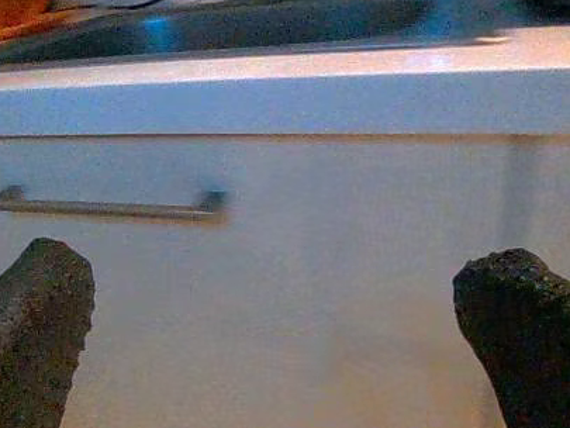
[request] 300 millimeters — is the point at (182,197) closer than that to the camera? Return a boolean.
[reply] false
[request] Where along the depth axis is the point at (352,403), counting from the camera?
[reply] 464 millimeters
[request] Guess how far the point at (328,378) is from the lens.
[reply] 458 millimeters
[request] Say the depth of the point at (277,328).
[reply] 448 millimeters
[request] Estimate how far from the lens the point at (292,242) is.
[reply] 406 millimeters
[request] what depth is the point at (104,20) at
[reply] 819 millimeters
[request] dist the point at (352,403) to the point at (328,378)?
[reply] 30 millimeters
